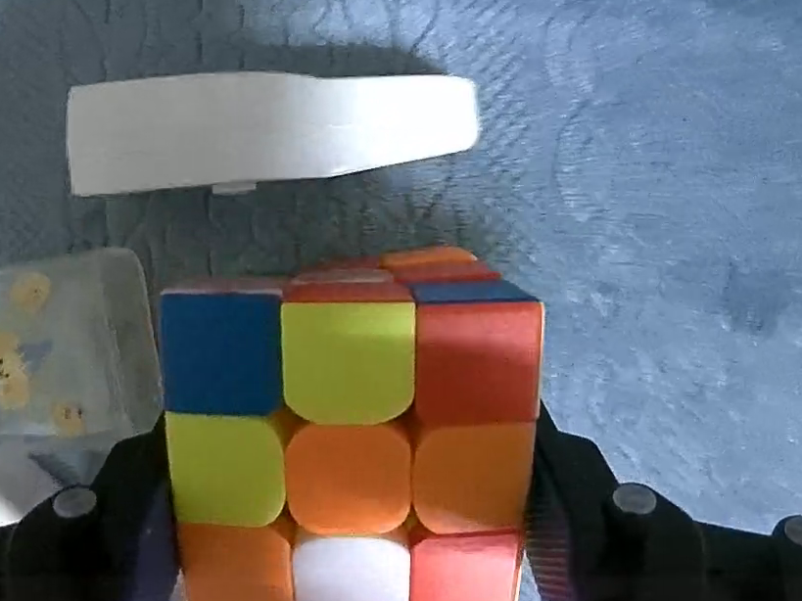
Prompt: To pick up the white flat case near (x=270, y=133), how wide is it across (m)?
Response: roughly 0.019 m

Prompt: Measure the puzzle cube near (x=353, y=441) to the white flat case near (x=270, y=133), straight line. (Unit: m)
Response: roughly 0.053 m

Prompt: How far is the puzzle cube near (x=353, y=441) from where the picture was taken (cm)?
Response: roughly 8.0 cm

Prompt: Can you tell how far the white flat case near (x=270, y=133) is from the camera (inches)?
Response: roughly 4.0 in

